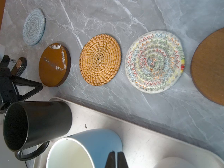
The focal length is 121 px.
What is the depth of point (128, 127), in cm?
22.8
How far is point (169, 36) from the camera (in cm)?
20.8
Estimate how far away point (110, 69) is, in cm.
25.2
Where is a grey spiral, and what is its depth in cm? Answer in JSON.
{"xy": [34, 27], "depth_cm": 37.3}
